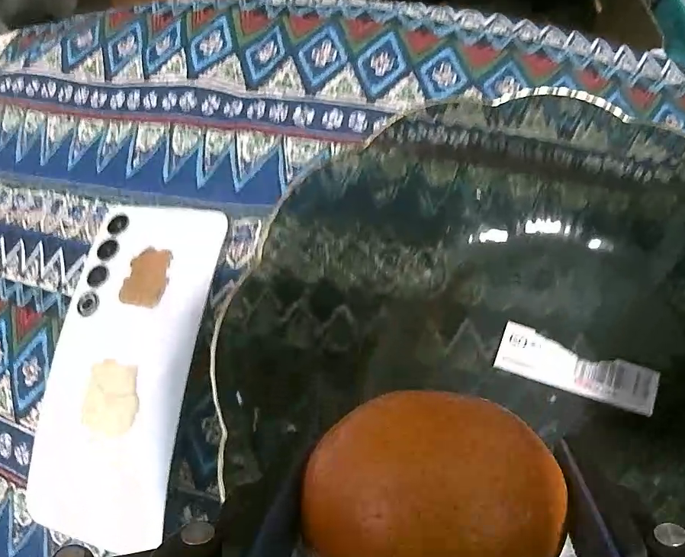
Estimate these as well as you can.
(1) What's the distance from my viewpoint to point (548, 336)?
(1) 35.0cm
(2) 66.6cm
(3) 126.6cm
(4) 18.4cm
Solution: (4)
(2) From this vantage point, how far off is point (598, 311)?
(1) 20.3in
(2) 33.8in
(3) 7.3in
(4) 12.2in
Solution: (3)
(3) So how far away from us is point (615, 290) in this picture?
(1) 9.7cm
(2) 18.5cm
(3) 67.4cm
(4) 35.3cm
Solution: (2)
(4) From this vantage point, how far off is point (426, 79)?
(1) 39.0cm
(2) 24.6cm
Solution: (2)
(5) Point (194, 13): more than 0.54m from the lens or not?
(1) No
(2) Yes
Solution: (1)
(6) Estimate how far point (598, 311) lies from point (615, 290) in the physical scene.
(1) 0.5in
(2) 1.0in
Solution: (1)
